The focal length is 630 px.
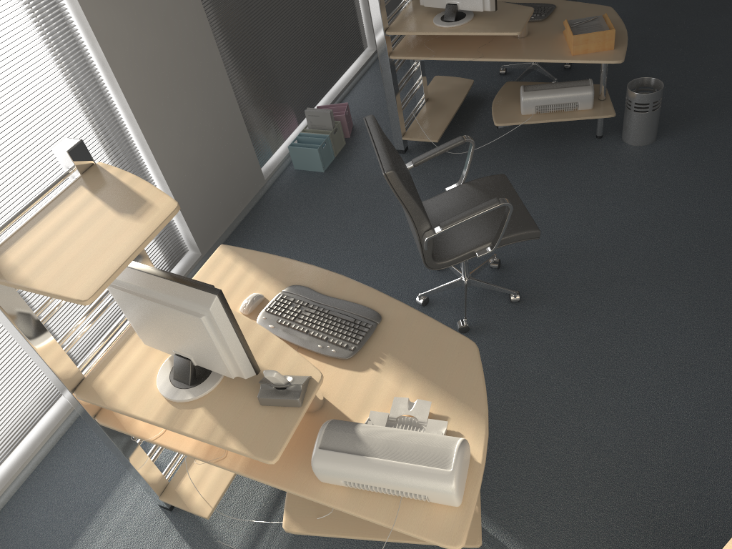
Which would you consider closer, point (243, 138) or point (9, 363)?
point (9, 363)

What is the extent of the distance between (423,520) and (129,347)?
1.22 meters

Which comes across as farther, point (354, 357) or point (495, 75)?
point (495, 75)

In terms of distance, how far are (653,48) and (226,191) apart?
11.3 ft

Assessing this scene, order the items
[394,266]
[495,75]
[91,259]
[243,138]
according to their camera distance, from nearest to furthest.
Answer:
[91,259] → [394,266] → [243,138] → [495,75]

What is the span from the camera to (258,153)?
177 inches

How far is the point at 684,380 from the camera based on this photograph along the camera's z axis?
2.79 m

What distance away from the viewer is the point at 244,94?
13.9 feet

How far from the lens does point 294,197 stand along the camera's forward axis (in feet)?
14.3

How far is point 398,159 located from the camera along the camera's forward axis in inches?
113

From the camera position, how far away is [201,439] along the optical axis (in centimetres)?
195

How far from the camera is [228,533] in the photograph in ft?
8.75

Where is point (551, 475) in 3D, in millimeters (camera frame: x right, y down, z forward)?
(757, 821, 2585)

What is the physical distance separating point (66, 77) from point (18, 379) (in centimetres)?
147

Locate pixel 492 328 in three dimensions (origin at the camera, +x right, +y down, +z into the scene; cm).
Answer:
(64, 27, 320)

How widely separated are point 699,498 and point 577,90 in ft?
8.08

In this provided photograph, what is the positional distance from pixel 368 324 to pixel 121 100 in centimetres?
193

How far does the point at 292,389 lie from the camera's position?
197 cm

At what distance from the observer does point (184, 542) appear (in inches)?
105

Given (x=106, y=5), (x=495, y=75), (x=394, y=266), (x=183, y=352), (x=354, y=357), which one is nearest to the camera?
(x=183, y=352)

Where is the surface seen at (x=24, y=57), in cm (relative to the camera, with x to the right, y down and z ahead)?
(-151, -96, 281)

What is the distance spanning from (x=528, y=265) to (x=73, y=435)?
2534 millimetres

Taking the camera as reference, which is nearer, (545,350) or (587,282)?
(545,350)
